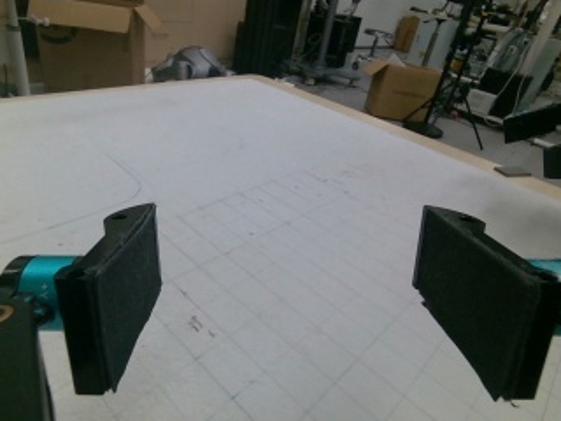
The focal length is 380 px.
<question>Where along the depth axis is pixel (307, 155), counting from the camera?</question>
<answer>384 millimetres</answer>
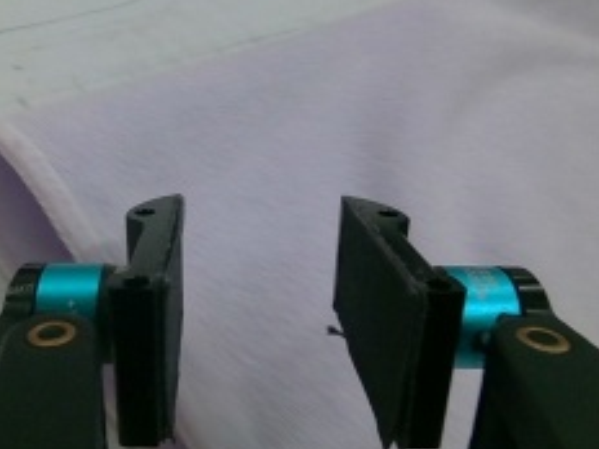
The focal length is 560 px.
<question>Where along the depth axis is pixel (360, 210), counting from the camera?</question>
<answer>95 millimetres</answer>
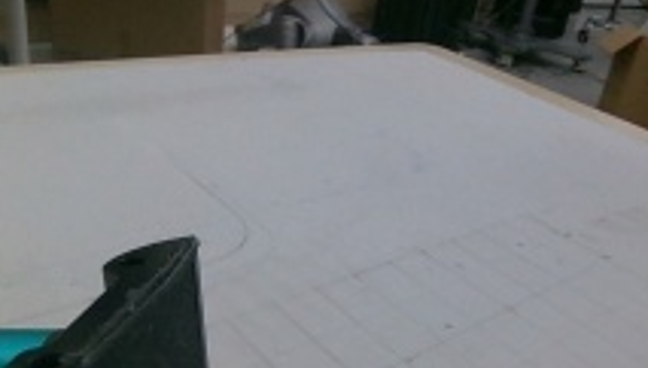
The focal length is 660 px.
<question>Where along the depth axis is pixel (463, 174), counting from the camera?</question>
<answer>367 millimetres</answer>
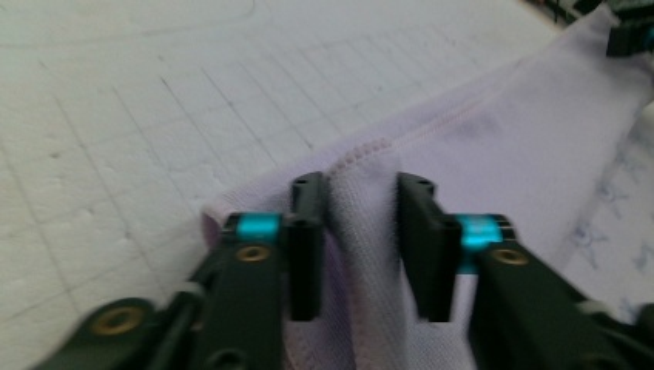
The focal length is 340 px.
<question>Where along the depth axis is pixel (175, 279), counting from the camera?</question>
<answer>103 millimetres</answer>
